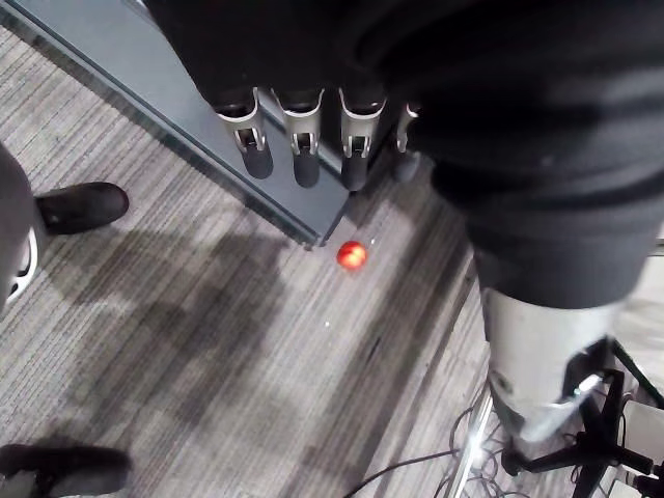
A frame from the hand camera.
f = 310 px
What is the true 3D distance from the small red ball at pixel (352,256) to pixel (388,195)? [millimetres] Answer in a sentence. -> The distance is about 196mm.
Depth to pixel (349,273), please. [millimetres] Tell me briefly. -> Estimated at 703mm.
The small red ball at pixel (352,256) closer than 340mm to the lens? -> No
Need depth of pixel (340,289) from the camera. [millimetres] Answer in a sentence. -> The camera is 693mm from pixel (340,289).
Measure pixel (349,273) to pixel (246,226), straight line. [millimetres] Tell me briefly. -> Roughly 240mm.
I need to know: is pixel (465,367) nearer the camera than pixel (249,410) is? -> No
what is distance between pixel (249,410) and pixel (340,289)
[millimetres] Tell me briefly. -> Approximately 295mm.
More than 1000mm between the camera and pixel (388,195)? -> No
